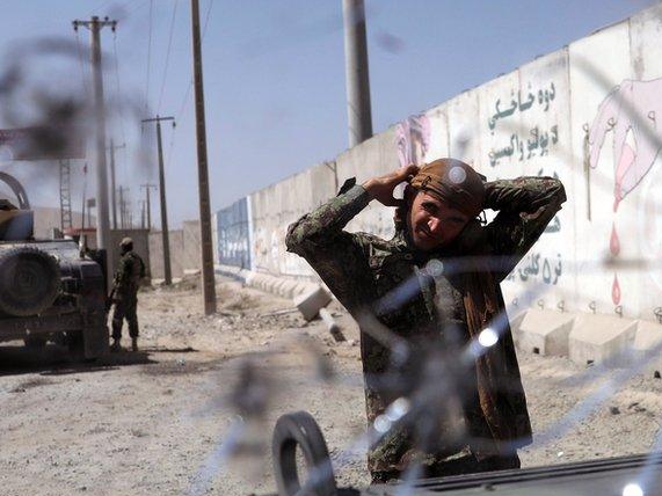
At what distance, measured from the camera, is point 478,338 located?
2.78 m

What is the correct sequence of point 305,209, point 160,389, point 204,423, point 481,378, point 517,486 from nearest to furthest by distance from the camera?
point 517,486, point 481,378, point 204,423, point 160,389, point 305,209

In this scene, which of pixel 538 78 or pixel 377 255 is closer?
pixel 377 255

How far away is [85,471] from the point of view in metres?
6.15

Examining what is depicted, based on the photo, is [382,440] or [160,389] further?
[160,389]

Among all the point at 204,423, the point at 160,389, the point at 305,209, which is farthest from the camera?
the point at 305,209

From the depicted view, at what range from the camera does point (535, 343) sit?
970 centimetres

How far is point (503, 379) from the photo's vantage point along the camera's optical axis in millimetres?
2793

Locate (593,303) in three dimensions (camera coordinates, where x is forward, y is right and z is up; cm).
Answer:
(906, 245, -52)

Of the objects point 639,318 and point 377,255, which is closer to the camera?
point 377,255

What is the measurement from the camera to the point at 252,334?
51.0ft

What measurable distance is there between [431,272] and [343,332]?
463 inches

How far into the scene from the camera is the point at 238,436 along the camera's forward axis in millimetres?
7551

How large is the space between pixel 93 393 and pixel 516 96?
5461 millimetres

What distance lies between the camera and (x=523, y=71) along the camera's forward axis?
34.6ft

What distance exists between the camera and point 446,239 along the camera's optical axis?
2.91 metres

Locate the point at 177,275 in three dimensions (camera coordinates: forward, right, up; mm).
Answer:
(51768, -7979, -1416)

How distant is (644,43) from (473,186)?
5708 mm

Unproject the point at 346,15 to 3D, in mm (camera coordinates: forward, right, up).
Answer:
(1494, 23, 356)

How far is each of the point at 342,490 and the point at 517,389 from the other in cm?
115

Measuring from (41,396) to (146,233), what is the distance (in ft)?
90.8

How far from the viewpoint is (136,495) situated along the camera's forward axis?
5470 millimetres

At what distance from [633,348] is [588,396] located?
59 cm
